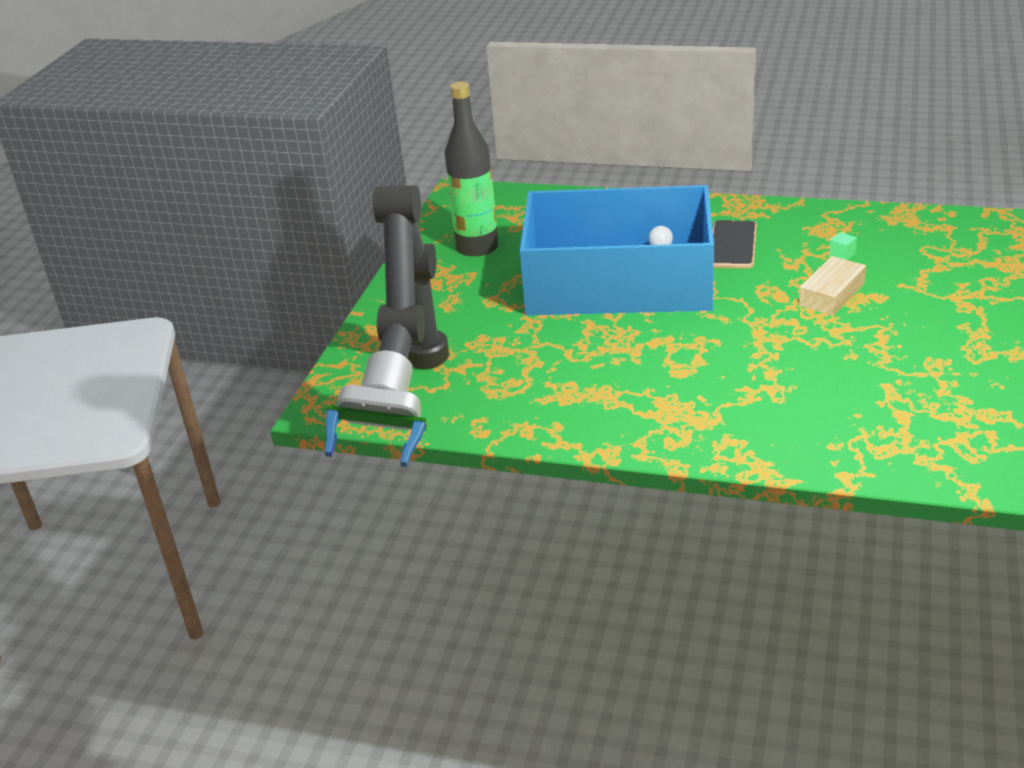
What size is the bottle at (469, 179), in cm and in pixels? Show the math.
Physical size: about 30.5 cm
Endpoints: (459, 82), (478, 255)
Size in pixels = sqrt((478 - 459)^2 + (255 - 82)^2) = 174 px
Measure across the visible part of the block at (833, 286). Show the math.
Physical size: about 6.9 cm
Endpoints: (817, 270), (847, 300)
Size in pixels = sqrt((847 - 817)^2 + (300 - 270)^2) = 42 px
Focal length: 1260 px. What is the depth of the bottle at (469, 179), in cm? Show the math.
Depth = focal length * physical size / size in pixels = 1260 * 30.5 / 174 = 220.9 cm
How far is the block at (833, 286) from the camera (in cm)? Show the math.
Depth = focal length * physical size / size in pixels = 1260 * 6.9 / 42 = 207.0 cm
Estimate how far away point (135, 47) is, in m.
3.077
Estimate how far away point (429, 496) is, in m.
2.654
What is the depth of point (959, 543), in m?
2.417
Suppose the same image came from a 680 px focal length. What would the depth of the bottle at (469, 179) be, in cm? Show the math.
Depth = focal length * physical size / size in pixels = 680 * 30.5 / 174 = 119.2 cm
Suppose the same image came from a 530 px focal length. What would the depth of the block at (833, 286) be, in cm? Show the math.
Depth = focal length * physical size / size in pixels = 530 * 6.9 / 42 = 87.1 cm
